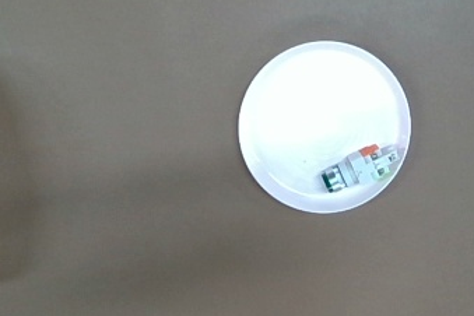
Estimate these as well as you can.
Is the white plate at 325,99 more than 0.077 m wide, edge to edge? Yes.
How far back from the lens is the white plate at 325,99 in m? Number only. 0.588
